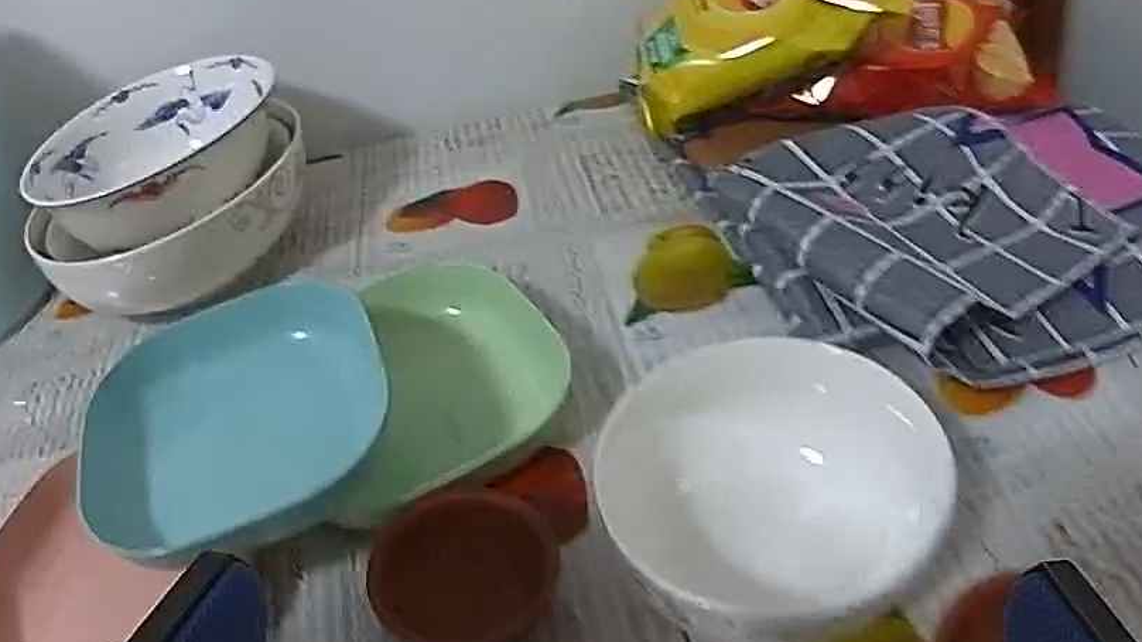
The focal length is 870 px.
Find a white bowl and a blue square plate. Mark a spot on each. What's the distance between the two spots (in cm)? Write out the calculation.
White bowl: pixel (772, 482), depth: about 33.6 cm
Blue square plate: pixel (238, 419), depth: about 35.7 cm
Offset in the image plane: about 23.1 cm
Depth offset = 35.7 - 33.6 = 2.1 cm
Total distance = sqrt(offset in the image plane^2 + depth offset^2) = sqrt(23.1^2 + 2.1^2) = 23.2 cm
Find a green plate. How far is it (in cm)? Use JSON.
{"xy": [474, 361], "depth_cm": 42.4}
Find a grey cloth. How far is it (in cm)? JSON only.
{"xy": [1023, 246], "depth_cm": 41.2}
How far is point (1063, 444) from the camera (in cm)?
35.0
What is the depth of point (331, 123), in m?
0.617
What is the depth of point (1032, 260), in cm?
40.0
